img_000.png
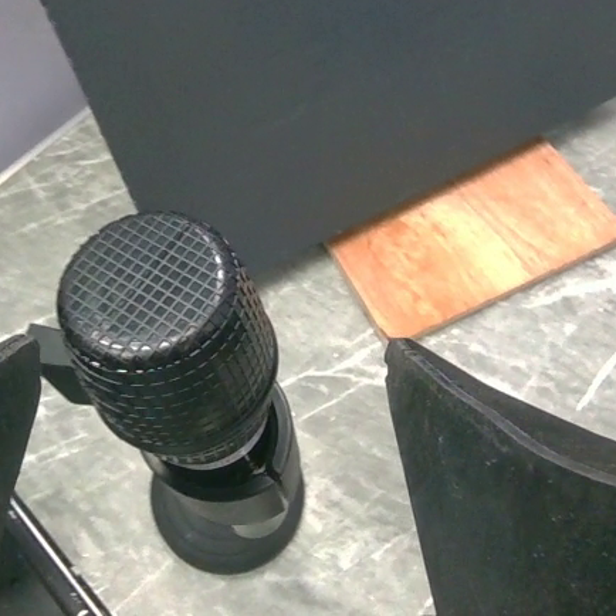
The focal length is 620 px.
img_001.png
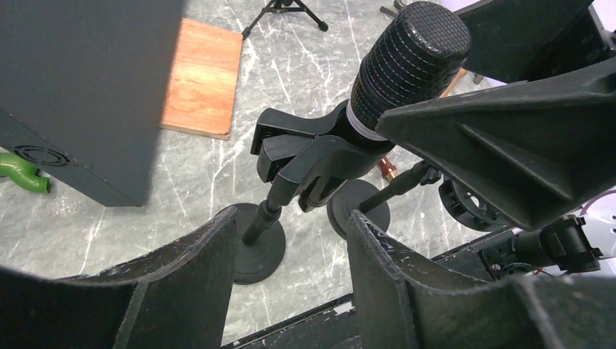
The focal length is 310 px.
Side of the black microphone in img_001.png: right.
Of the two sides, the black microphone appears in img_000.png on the left.
